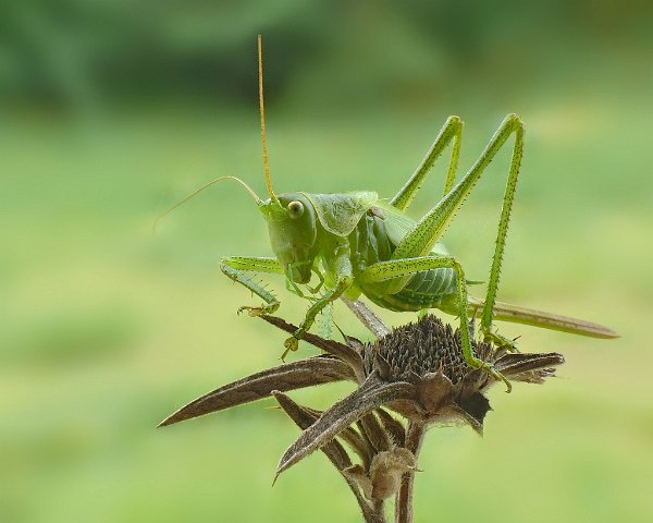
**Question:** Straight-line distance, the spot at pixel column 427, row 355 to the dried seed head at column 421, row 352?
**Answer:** Approximately 1 mm.

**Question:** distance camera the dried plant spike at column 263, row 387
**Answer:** Approximately 117 mm.

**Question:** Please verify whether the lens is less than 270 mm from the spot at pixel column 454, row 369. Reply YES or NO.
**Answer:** YES.

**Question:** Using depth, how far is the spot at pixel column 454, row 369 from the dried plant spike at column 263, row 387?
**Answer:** Approximately 21 mm.

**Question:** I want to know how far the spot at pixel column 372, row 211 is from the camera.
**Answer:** Approximately 149 mm.

